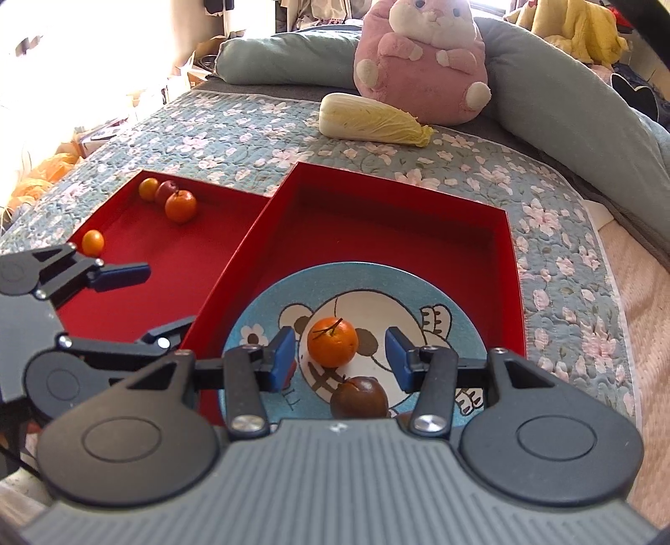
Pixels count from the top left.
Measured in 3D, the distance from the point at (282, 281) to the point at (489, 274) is 0.21m.
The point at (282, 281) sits 0.26m from the camera.
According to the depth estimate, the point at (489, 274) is 0.30m from the camera.
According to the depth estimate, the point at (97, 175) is 0.43m from the camera.
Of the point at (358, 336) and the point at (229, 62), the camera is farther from the point at (229, 62).
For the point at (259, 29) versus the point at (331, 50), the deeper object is the point at (259, 29).
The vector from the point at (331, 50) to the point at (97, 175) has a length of 0.63m.
